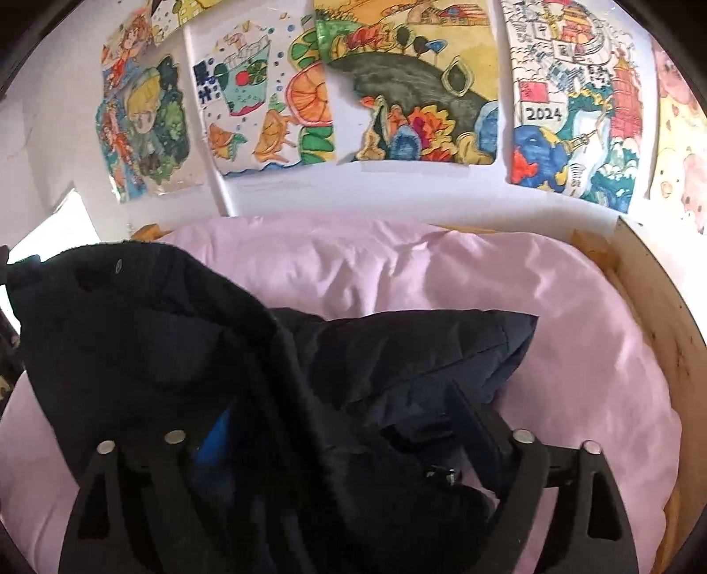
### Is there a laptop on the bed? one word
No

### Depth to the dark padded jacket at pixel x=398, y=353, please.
around 15.1 cm

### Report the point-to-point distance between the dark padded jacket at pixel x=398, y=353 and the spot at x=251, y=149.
around 45.3 cm

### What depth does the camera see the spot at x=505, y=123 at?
around 27.9 cm

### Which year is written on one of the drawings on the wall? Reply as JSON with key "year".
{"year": 2024}

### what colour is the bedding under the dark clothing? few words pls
pale pink

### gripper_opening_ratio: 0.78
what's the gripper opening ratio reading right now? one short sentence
The gripper opening ratio is 0.78.

